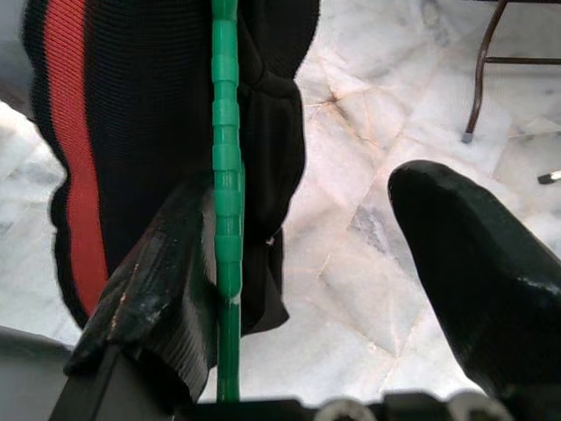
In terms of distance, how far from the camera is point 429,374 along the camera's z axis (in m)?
0.77

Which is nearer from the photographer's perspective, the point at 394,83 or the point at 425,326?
the point at 425,326

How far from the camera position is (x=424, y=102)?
1.06 meters

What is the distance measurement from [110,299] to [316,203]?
85.9cm

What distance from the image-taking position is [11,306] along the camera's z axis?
78.0 centimetres

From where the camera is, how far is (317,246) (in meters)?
0.87

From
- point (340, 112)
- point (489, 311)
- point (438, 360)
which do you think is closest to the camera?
point (489, 311)

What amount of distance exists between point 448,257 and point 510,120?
48.36 inches

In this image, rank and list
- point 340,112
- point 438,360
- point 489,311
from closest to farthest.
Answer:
point 489,311 < point 438,360 < point 340,112

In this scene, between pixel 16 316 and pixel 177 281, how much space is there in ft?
3.08

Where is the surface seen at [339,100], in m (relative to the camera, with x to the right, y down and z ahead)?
(0.176, -0.308, 1.033)

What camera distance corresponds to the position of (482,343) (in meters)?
0.06

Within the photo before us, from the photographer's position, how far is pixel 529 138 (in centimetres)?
104.6

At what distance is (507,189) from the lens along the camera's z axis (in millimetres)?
969

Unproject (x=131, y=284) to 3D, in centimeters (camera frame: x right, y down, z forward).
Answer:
(-2.5, 1.3, 6.0)

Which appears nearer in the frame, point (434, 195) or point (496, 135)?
point (434, 195)

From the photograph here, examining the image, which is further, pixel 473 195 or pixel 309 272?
pixel 309 272

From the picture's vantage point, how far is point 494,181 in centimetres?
97.6

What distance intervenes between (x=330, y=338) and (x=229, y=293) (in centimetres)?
78.0

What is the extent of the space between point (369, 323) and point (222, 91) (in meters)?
0.82

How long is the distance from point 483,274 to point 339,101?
1.03m

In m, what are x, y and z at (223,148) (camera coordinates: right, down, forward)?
(-0.012, -0.012, 0.076)

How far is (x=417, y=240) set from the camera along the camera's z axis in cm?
8.5
